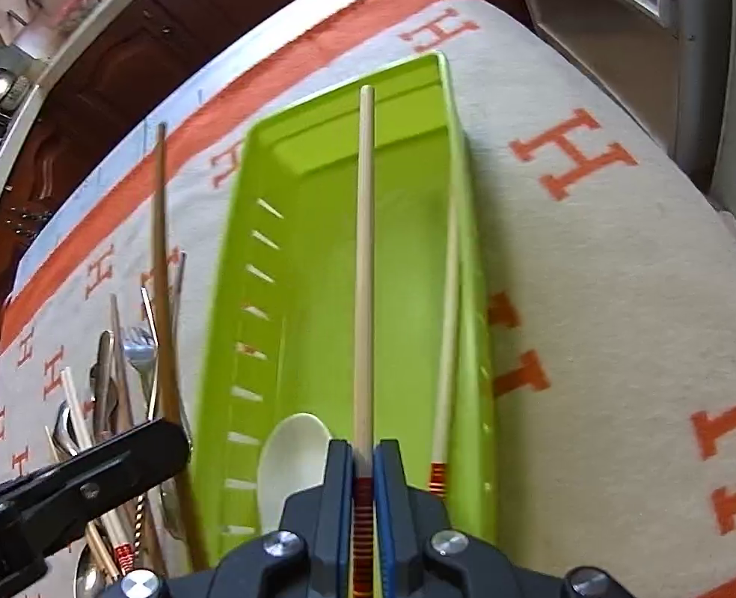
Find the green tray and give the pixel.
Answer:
(283, 236)

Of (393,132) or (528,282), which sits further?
(393,132)

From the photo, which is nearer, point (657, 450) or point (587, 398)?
point (657, 450)

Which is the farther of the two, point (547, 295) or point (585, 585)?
point (547, 295)

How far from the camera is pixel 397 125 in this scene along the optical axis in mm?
235

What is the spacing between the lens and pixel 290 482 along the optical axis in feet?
0.61

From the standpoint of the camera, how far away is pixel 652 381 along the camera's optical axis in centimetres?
14.2

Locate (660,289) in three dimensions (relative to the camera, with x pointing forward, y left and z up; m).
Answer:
(0.152, -0.114, 0.006)

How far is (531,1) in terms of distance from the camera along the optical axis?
899mm

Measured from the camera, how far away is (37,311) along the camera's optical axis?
436 millimetres

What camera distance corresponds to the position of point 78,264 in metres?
0.41

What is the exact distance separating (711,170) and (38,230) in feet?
4.11

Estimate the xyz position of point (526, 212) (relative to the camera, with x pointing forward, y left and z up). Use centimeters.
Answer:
(19.4, -7.1, 4.0)

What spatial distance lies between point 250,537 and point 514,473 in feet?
0.38

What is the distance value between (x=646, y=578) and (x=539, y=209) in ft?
0.51

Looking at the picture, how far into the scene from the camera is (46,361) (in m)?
0.38

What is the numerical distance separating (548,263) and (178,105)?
433 millimetres

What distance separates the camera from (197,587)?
6.7cm
